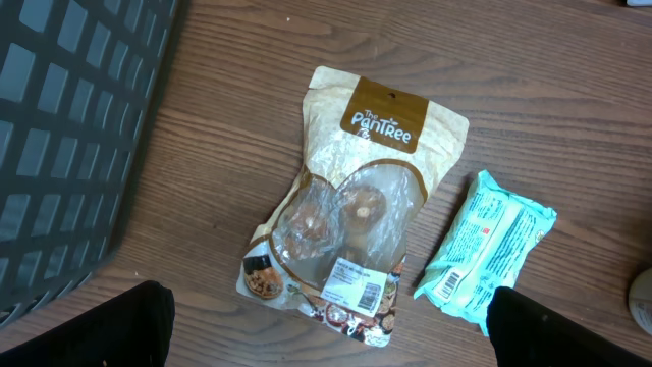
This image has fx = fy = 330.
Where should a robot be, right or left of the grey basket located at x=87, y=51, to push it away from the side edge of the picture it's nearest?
left
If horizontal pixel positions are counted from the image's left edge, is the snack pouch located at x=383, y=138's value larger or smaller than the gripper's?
larger
